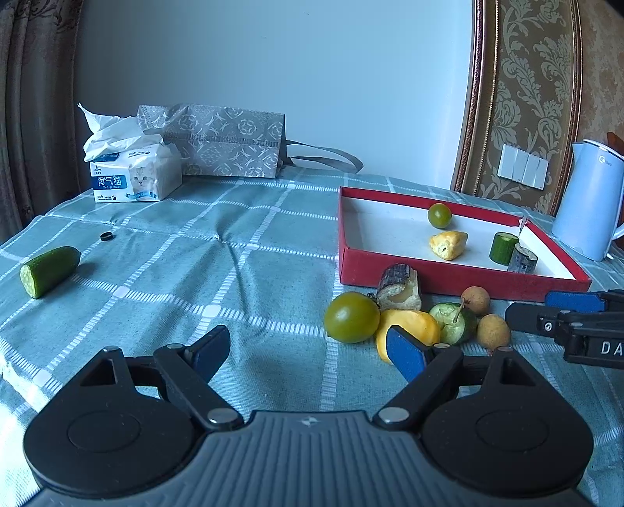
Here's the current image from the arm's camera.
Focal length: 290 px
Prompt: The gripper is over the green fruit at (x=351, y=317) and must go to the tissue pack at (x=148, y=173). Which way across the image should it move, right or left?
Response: left

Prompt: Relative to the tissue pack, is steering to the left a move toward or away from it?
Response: toward

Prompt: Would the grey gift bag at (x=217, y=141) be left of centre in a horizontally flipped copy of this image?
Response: no

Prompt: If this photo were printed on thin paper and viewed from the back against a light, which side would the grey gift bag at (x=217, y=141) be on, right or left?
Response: right

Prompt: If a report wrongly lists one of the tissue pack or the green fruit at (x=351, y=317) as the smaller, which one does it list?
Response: the tissue pack

